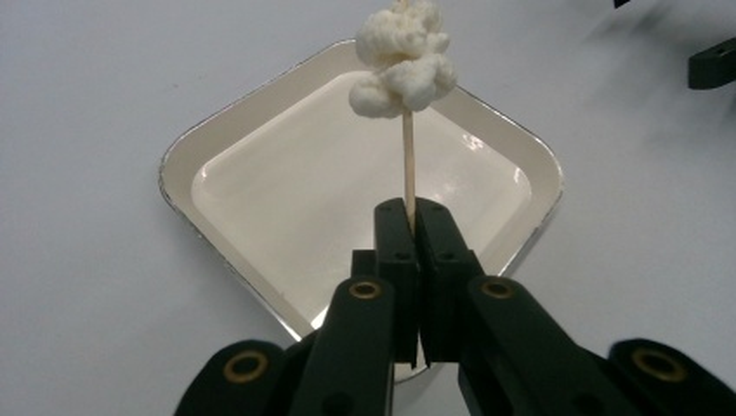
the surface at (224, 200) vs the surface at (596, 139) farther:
The surface at (596, 139)
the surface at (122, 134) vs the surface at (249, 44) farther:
The surface at (249, 44)
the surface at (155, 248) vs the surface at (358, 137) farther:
The surface at (358, 137)
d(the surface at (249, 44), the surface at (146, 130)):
88 mm
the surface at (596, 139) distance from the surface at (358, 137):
141 mm
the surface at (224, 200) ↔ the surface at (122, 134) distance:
74 mm
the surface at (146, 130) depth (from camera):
202 mm
